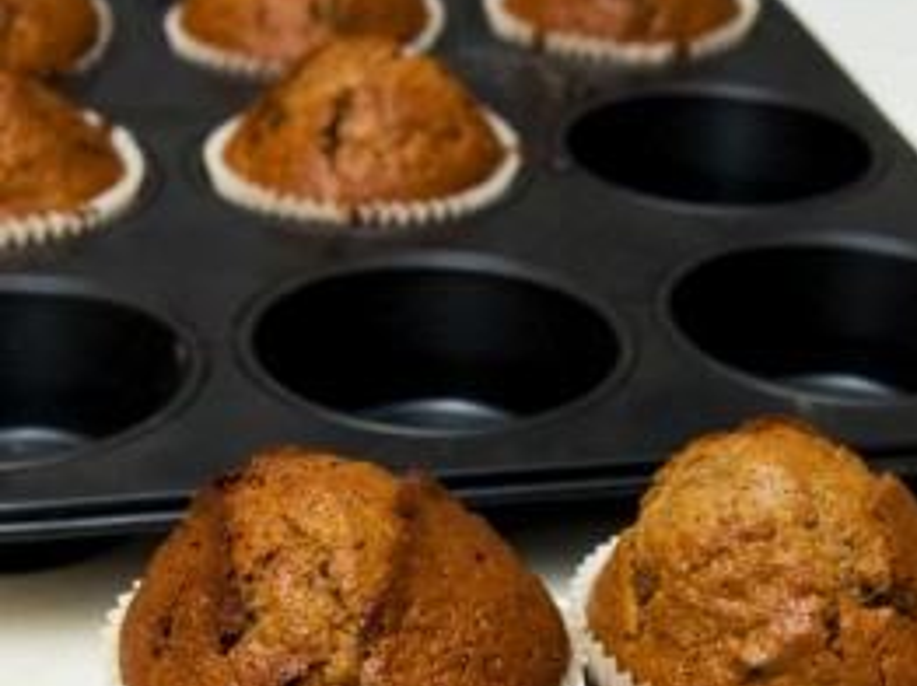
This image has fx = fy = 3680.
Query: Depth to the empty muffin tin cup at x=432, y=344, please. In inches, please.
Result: The depth is 30 inches.
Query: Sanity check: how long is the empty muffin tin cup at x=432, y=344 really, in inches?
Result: I make the empty muffin tin cup at x=432, y=344 about 3 inches.
